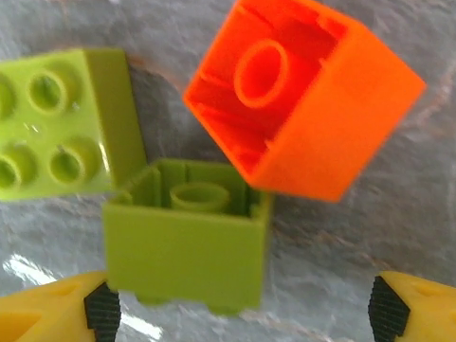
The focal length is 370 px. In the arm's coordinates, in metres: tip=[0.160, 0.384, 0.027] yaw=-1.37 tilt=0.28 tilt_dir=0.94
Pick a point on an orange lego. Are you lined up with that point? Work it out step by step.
Orange lego: at (302, 115)
Where the gripper would land: (251, 264)
Error right in the picture ≈ 0.014 m
Error up in the picture ≈ 0.047 m
Picture right, in the arm's axes = (cos(yaw), sin(yaw)) = (cos(-1.37), sin(-1.37)) = (0.199, -0.980)
Picture up, in the arm's axes = (-sin(yaw), cos(yaw)) = (0.980, 0.199)
Move = error right × picture right + error up × picture up = 0.014 × (0.199, -0.980) + 0.047 × (0.980, 0.199) = (0.049, -0.004) m
New position = tip + move = (0.160, 0.384) + (0.049, -0.004) = (0.209, 0.380) m
Length of the move = √(0.049² + (-0.004)²) = 0.049 m
Lined up (within 0.02 m)? 0.049 ≥ 0.02, so no
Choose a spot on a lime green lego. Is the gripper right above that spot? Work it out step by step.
Lime green lego: at (54, 117)
Where the gripper would land: (251, 264)
Error right in the picture ≈ -0.040 m
Error up in the picture ≈ 0.044 m
Picture right, in the arm's axes = (cos(yaw), sin(yaw)) = (cos(-1.37), sin(-1.37)) = (0.199, -0.980)
Picture up, in the arm's axes = (-sin(yaw), cos(yaw)) = (0.980, 0.199)
Move = error right × picture right + error up × picture up = -0.040 × (0.199, -0.980) + 0.044 × (0.980, 0.199) = (0.035, 0.048) m
New position = tip + move = (0.160, 0.384) + (0.035, 0.048) = (0.195, 0.432) m
Length of the move = √(0.035² + 0.048²) = 0.059 m
Lined up (within 0.02 m)? 0.059 ≥ 0.02, so no
